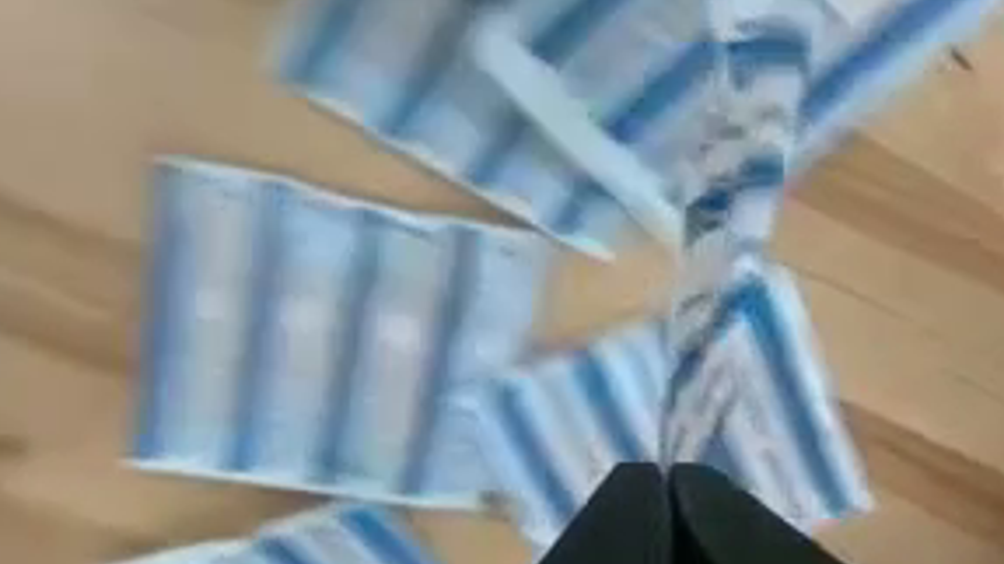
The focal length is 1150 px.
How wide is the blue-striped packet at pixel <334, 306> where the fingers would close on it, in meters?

0.062 meters.

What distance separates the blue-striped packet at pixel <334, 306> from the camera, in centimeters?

19.6 centimeters.

